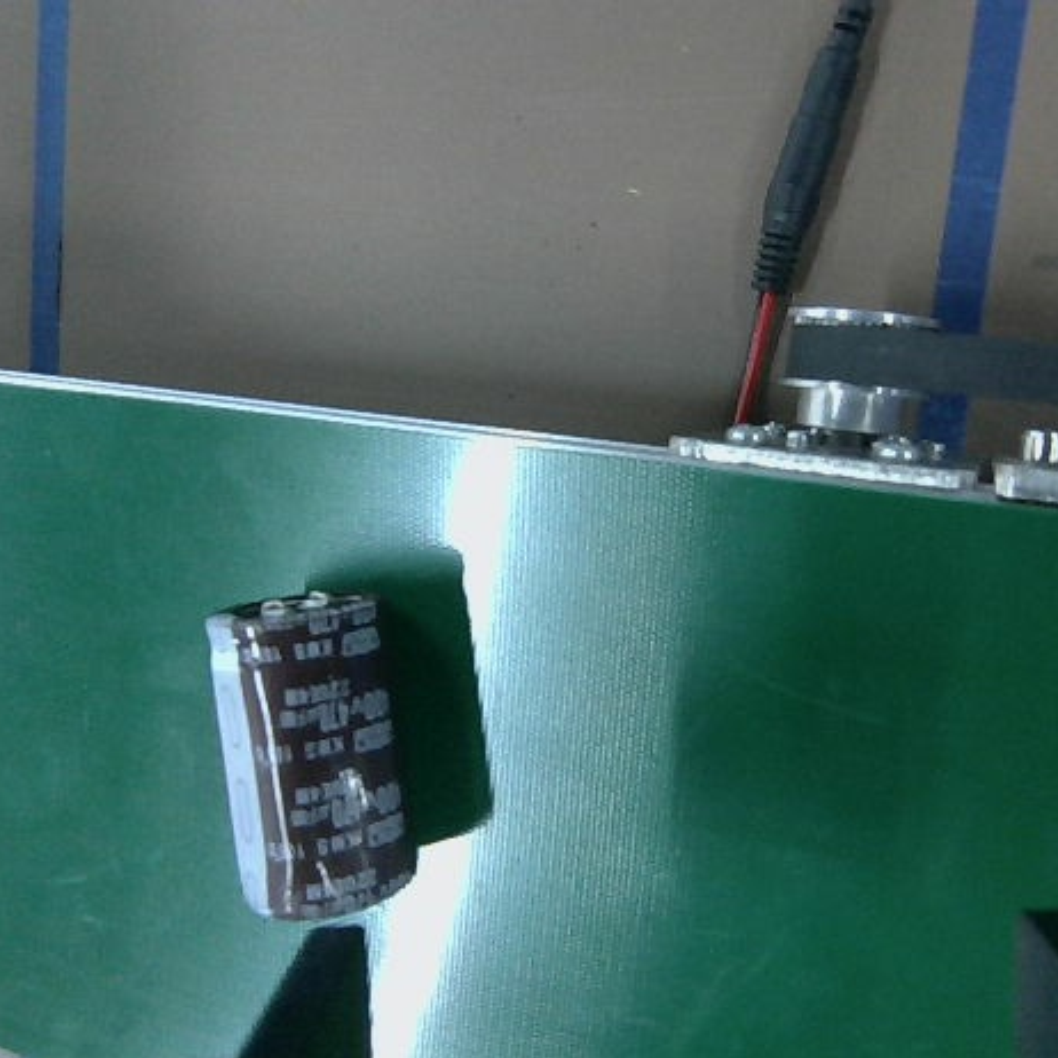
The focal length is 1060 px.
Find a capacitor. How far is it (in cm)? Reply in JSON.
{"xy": [321, 841], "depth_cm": 18.6}
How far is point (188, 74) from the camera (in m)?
0.28
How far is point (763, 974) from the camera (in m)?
0.18
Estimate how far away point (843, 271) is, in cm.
22.9
